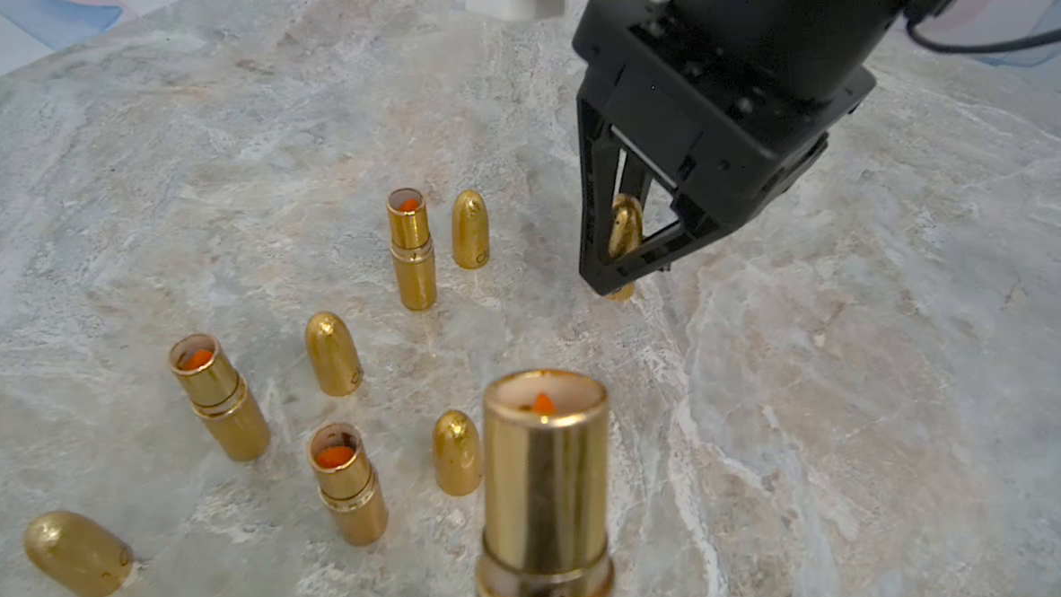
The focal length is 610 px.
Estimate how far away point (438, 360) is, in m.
0.282
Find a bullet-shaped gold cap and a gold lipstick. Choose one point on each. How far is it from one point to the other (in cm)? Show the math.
Bullet-shaped gold cap: pixel (76, 550), depth ~ 19.6 cm
Gold lipstick: pixel (543, 569), depth ~ 7.0 cm
Gap across the image ~ 16.0 cm
Depth gap = 19.6 - 7.0 = 12.6 cm
Distance = sqrt(gap across the image**2 + depth gap**2) = sqrt(16.0**2 + 12.6**2) = 20.4 cm
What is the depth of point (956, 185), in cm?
38.1
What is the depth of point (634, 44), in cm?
16.8
